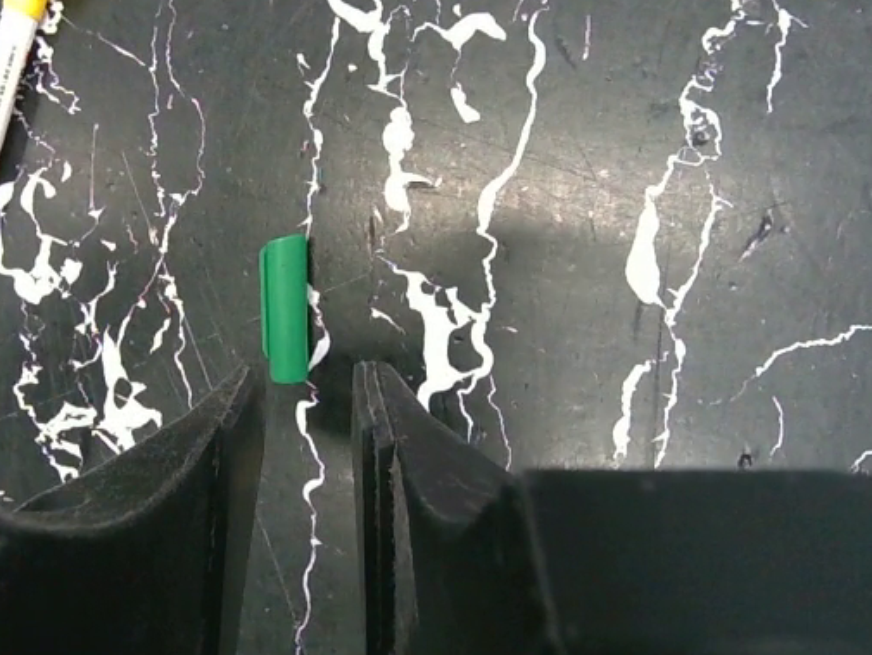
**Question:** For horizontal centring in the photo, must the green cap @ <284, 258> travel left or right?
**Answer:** right

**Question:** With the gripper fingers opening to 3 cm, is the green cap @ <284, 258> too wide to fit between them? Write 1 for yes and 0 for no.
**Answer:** 0

